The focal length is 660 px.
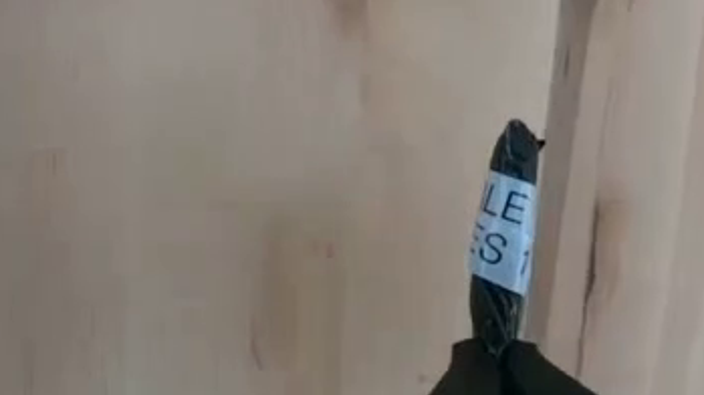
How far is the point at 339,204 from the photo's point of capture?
0.462 feet

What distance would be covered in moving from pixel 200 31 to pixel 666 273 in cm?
12.9

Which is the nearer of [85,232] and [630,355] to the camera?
[85,232]

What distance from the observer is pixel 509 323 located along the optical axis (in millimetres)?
103

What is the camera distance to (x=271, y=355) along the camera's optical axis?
13.9cm

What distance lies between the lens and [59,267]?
0.418 feet

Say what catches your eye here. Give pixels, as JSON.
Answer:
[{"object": "cables", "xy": [497, 250]}]

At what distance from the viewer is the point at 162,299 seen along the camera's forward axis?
0.133 meters

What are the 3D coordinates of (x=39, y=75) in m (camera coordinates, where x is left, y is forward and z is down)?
(0.054, 0.124, -0.021)

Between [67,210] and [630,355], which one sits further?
[630,355]

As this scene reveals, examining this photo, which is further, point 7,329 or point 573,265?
point 573,265

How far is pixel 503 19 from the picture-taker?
14.8 centimetres

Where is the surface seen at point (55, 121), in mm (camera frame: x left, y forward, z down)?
(52, 125, -13)

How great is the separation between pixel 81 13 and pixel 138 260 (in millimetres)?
46

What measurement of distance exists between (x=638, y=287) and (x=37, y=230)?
139mm

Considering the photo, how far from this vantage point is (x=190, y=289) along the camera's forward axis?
134 mm

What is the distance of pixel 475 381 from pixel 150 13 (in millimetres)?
90

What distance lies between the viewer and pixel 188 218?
0.436 feet
